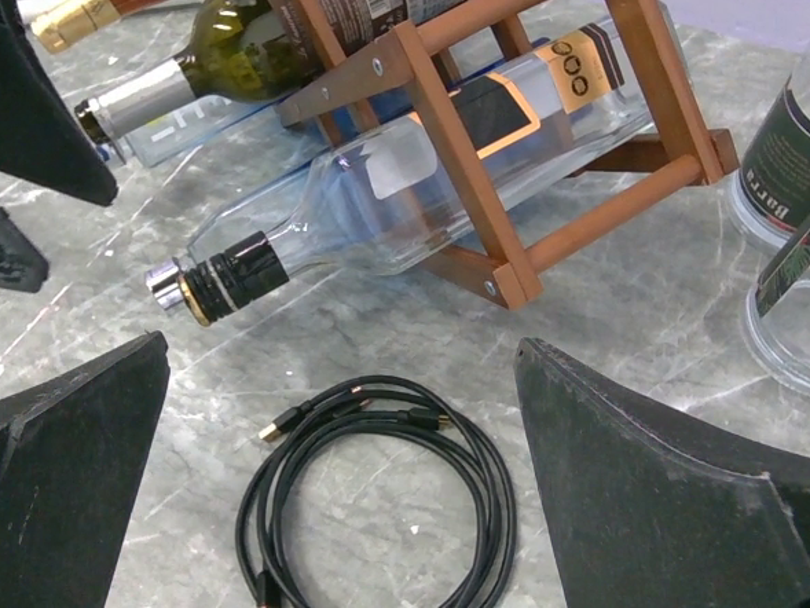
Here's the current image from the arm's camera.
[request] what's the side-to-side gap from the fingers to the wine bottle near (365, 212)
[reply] right: 0.7 cm
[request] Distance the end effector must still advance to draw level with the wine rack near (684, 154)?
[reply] around 13.8 cm
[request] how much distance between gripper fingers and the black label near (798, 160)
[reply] around 33.6 cm
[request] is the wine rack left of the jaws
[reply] no
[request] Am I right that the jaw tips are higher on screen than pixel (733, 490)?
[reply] yes
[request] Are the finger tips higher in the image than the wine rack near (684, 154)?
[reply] no
